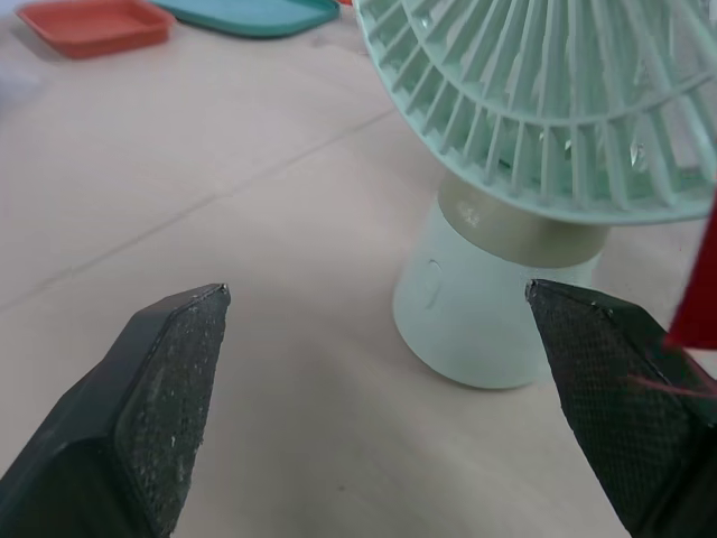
In this image, is pixel 387,484 over 70 millimetres away from the camera? Yes or no? Answer: yes
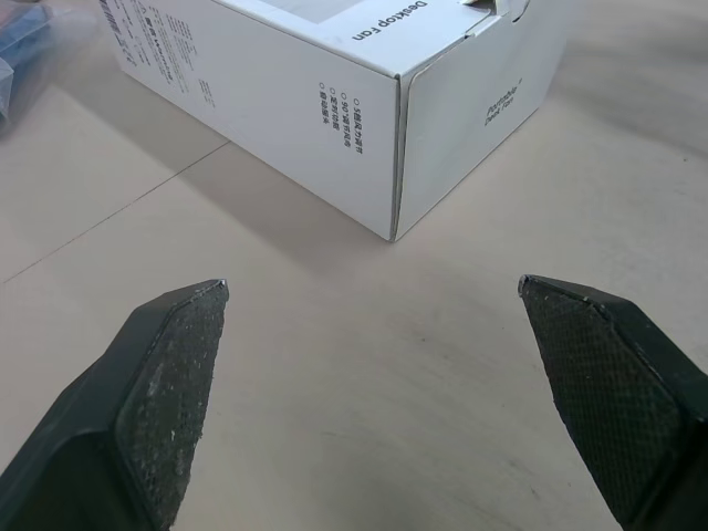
In this image, is pixel 242,172 over 98 millimetres away from the camera? Yes or no? Answer: yes
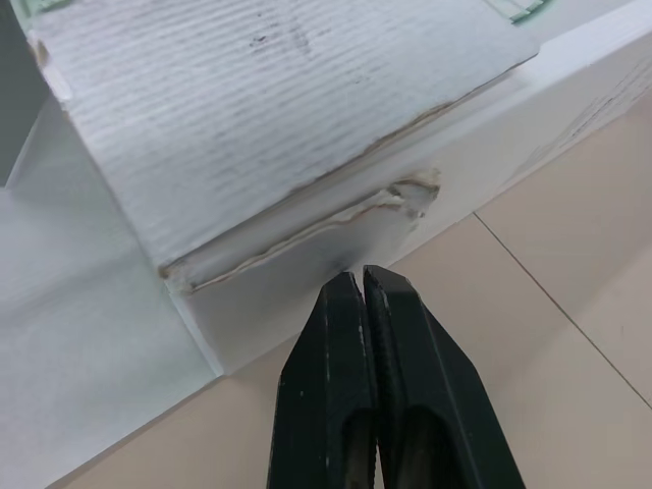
In this image, is pixel 133,170 over 90 millimetres away from the camera? Yes or no? Answer: no
